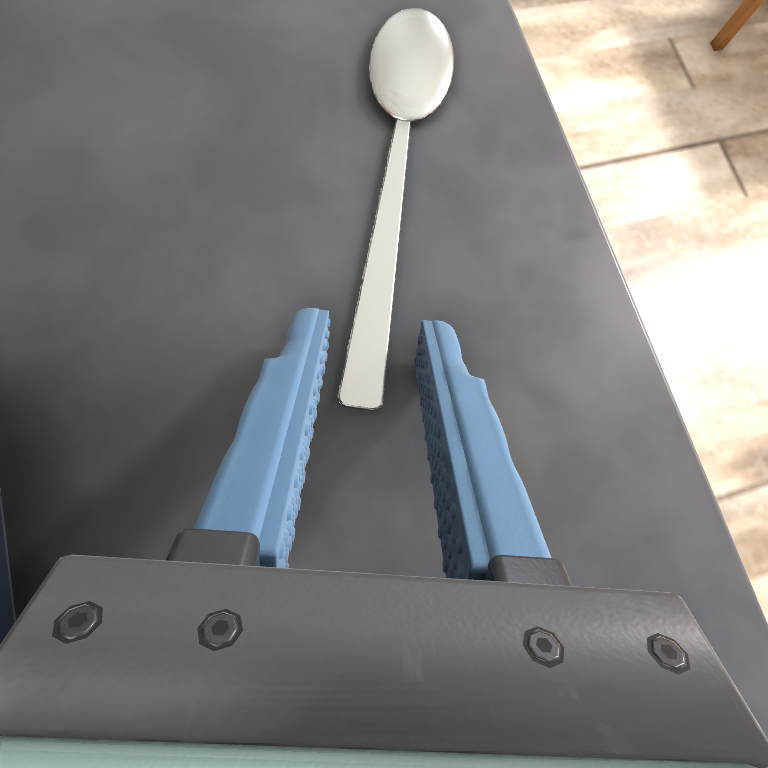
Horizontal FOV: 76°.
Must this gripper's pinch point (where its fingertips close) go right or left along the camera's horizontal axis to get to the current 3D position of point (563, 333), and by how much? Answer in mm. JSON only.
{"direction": "right", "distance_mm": 71}

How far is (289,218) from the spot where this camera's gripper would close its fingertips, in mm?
58

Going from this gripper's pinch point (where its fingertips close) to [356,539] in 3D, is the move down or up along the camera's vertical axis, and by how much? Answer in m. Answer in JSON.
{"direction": "down", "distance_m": 0.067}

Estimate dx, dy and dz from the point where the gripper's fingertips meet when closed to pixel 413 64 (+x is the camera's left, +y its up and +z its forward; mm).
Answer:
(-16, 112, 28)

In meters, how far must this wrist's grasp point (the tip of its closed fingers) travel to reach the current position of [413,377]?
0.020

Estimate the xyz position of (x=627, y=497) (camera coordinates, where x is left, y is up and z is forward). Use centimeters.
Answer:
(-8.5, -4.0, 16.9)

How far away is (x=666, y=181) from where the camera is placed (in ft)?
4.288

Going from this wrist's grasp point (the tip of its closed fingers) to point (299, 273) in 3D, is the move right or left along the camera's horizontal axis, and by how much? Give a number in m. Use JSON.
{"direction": "left", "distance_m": 0.027}

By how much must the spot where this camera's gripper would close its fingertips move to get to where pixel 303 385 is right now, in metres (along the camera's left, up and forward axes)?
(0.016, -0.017, -0.048)

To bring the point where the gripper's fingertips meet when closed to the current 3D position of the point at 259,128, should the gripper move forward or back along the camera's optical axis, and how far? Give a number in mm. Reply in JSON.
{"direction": "forward", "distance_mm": 23}

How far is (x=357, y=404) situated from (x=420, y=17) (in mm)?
166

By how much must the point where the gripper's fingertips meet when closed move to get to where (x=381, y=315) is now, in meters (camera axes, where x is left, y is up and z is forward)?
(-0.003, 0.008, 0.006)

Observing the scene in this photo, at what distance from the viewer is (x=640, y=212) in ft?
4.187

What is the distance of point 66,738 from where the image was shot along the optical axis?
0.146ft

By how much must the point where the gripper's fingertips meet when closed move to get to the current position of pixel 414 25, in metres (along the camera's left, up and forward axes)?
(-0.016, 0.132, 0.033)

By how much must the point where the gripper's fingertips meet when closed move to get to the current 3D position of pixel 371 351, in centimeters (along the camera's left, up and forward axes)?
(0.1, -0.5, 0.3)

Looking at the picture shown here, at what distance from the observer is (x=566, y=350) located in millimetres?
180

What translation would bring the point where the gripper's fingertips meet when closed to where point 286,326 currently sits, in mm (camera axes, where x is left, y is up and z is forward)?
(31, 4, 5)
